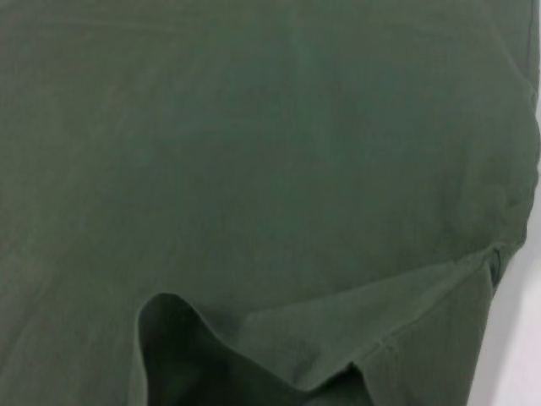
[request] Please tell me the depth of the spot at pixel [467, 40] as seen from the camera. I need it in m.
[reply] 0.386 m
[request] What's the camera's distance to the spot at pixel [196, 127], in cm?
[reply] 33.7 cm
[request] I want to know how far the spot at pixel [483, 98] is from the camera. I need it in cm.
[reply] 33.9 cm
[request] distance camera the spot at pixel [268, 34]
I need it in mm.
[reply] 406 mm
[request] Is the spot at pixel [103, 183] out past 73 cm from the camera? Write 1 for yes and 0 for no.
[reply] 0
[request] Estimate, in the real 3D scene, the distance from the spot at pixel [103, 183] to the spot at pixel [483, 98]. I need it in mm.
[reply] 247 mm
